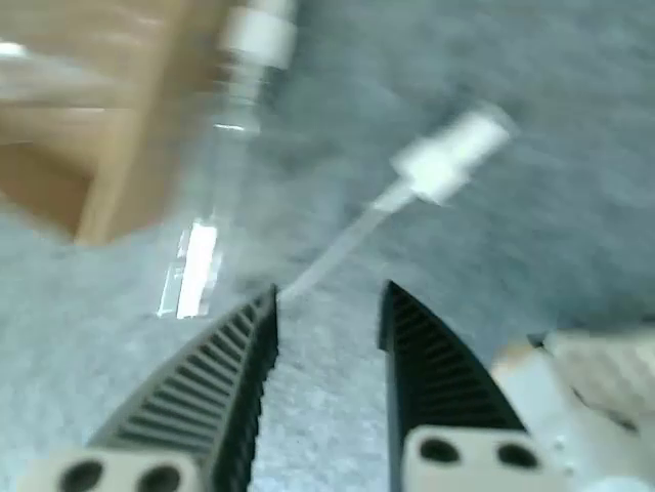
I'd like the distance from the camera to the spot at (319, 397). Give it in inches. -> 10 inches
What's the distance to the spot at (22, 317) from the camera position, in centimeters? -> 30 centimeters
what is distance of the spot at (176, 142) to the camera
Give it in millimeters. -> 221 millimeters
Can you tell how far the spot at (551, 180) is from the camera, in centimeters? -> 19 centimeters
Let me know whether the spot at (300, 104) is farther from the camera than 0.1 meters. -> Yes
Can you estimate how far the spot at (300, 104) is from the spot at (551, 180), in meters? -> 0.11 meters
